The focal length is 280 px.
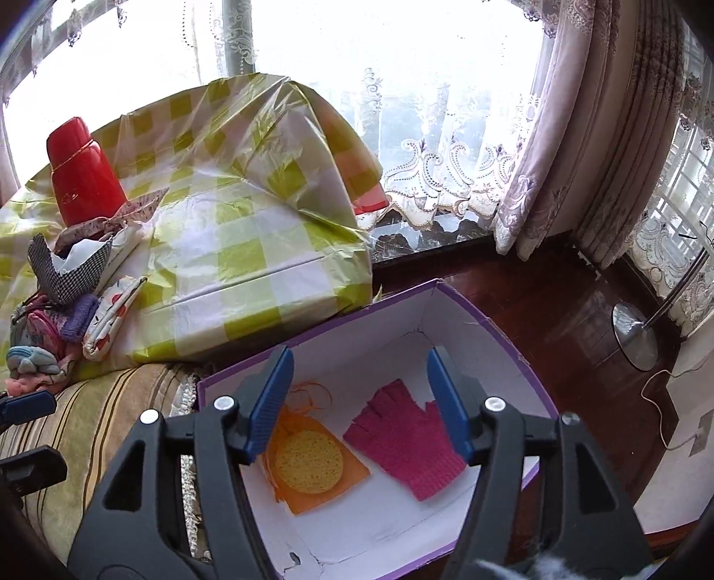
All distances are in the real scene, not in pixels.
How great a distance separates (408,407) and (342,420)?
8.4 cm

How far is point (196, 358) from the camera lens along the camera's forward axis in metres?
0.228

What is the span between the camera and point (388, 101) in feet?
2.267

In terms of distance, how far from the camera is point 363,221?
963 mm

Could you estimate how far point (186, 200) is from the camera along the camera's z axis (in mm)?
377

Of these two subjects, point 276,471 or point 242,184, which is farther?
point 242,184

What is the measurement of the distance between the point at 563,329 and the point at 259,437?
50.77 inches

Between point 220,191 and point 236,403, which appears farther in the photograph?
point 220,191

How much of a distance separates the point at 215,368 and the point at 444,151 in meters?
0.917

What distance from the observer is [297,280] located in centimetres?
27.1

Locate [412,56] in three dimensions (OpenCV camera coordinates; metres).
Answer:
(0.156, -0.673, 0.617)

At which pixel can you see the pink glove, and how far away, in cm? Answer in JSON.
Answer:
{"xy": [404, 440], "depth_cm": 28.4}

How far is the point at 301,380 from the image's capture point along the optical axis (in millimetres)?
321

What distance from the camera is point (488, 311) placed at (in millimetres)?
1005

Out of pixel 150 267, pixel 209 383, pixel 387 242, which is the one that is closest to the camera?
pixel 209 383

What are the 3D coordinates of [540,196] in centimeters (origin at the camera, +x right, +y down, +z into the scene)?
(65.9, -30.6, 81.9)

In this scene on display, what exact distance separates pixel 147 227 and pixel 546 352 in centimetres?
126.1

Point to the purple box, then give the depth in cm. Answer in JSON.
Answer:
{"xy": [482, 321], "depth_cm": 29.2}

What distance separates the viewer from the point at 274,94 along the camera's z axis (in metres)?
0.334
